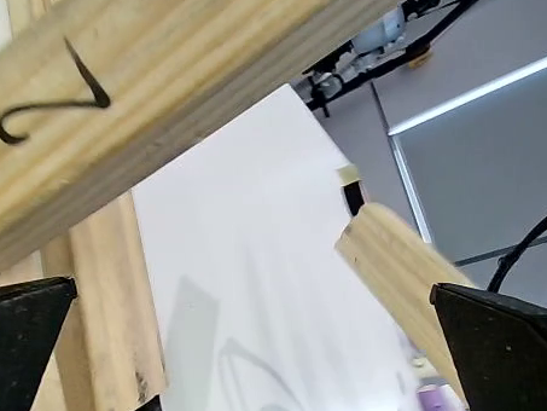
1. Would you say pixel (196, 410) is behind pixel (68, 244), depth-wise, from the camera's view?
yes
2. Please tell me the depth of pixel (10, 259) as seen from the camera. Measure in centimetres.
Measured from the camera, pixel (10, 259) is 8.8 centimetres away.
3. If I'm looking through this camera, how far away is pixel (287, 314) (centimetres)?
The range from the camera to pixel (287, 314) is 34.6 centimetres.
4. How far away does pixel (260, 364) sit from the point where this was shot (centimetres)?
Along the camera's viewing axis, pixel (260, 364) is 26.1 centimetres out.
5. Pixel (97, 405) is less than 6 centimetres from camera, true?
no
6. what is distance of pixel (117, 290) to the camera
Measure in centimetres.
From where the picture was taken, pixel (117, 290) is about 14.4 centimetres away.
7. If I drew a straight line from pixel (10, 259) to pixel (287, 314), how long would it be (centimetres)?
distance from pixel (10, 259) to pixel (287, 314) is roughly 28.6 centimetres
